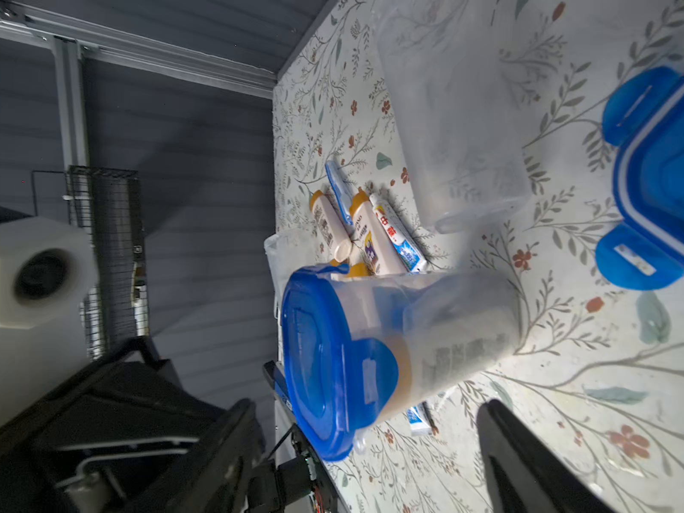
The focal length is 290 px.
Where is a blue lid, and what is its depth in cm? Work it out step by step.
Position in the image: (340, 371)
Endpoints: (290, 278), (364, 426)
Span in the image = sqrt((364 - 290)**2 + (426 - 278)**2) = 165 px
True span ~ 7.5 cm
Distance = focal length * true span / span in the image = 290 * 7.5 / 165 = 13.2 cm
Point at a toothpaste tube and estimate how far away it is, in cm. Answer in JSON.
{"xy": [405, 246], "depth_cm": 29.0}
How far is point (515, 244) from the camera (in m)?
0.21
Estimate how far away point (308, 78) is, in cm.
50.9
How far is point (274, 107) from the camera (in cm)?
70.0
